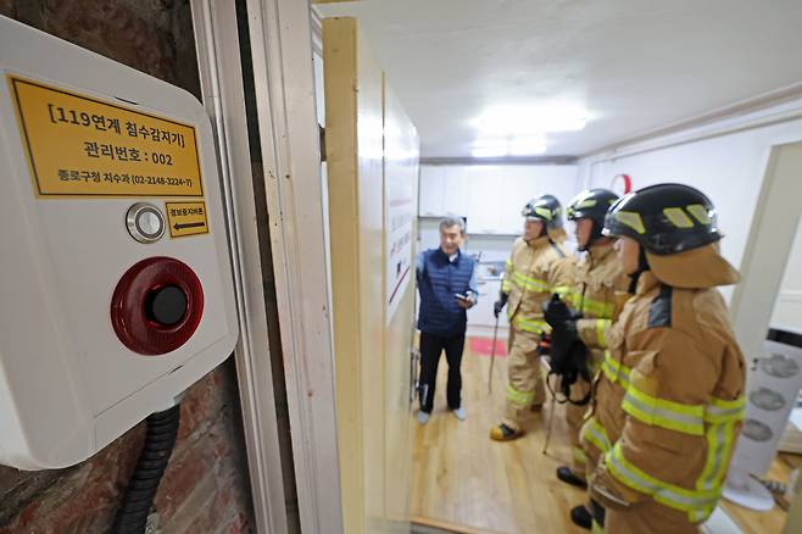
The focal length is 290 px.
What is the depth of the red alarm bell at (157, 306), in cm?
26.9
